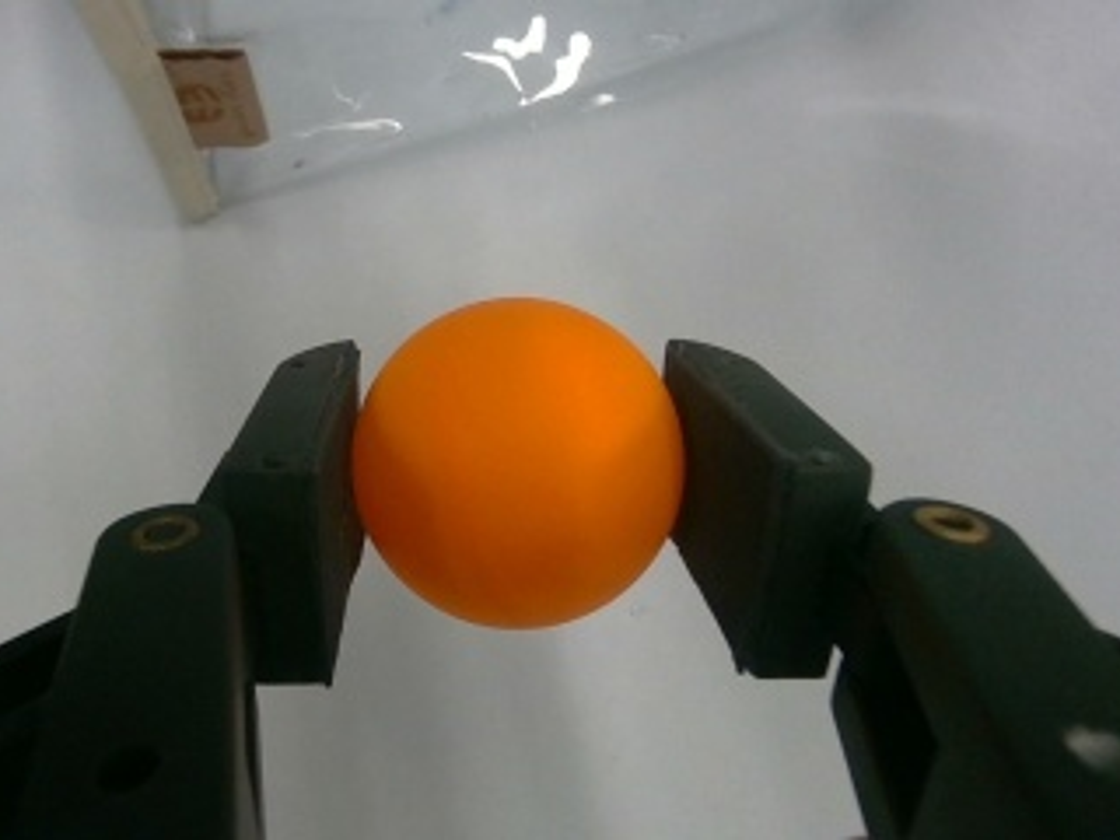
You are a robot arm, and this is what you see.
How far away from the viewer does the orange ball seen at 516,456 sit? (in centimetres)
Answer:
The depth is 8.3cm.
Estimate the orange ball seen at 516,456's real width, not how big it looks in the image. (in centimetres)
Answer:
Somewhere near 3.9cm.
